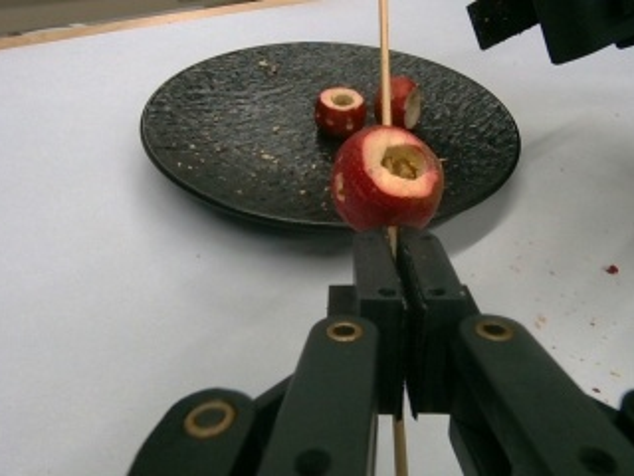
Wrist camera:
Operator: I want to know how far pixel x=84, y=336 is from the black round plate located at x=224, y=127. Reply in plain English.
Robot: The estimated distance from the black round plate located at x=224, y=127 to pixel x=84, y=336 is 135 millimetres.
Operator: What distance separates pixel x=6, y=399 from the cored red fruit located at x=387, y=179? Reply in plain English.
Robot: In the real scene, pixel x=6, y=399 and the cored red fruit located at x=387, y=179 are separated by 141 millimetres, point to point.
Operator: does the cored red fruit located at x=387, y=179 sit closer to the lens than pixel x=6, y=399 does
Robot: yep
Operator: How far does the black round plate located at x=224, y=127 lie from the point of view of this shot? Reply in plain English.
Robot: The black round plate located at x=224, y=127 sits 248 millimetres from the camera.
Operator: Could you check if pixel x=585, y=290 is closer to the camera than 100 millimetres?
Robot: nope
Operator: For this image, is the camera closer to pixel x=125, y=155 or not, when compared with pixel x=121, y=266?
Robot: nope
